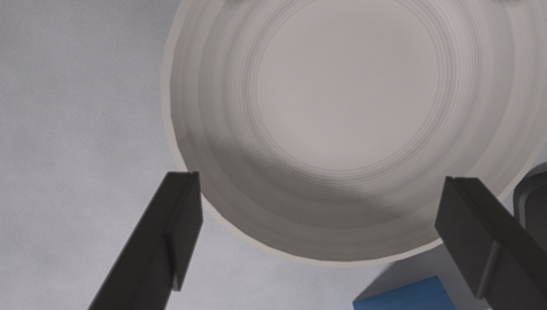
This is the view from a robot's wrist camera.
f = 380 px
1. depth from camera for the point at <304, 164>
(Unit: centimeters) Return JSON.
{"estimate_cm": 16.8}
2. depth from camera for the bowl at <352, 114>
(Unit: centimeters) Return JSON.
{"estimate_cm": 15.9}
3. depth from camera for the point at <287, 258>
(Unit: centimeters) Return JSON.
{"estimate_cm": 15.6}
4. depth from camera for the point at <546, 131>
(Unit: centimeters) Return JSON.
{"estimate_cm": 13.5}
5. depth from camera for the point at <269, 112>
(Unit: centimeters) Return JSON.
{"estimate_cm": 15.7}
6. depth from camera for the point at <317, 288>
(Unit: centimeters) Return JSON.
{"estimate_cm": 20.6}
